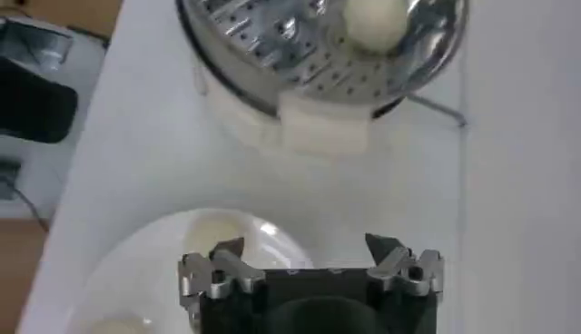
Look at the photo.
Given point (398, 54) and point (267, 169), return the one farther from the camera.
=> point (267, 169)
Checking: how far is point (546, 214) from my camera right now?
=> roughly 54.5 cm
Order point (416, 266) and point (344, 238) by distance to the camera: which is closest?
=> point (416, 266)
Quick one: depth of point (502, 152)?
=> roughly 54.9 cm
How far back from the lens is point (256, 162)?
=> roughly 43.4 cm
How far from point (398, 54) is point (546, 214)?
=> roughly 45.7 cm
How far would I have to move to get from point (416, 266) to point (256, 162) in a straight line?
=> roughly 32.4 cm
